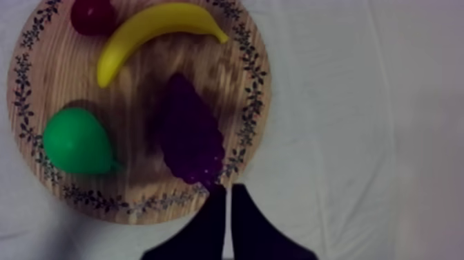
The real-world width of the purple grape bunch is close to 0.06 m.
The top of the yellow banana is 0.03 m above the table.
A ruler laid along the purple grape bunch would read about 0.10 m.
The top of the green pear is 0.06 m above the table.
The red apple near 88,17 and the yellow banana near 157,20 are 0.07 m apart.
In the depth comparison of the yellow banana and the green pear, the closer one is the green pear.
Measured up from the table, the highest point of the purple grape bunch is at 0.05 m.
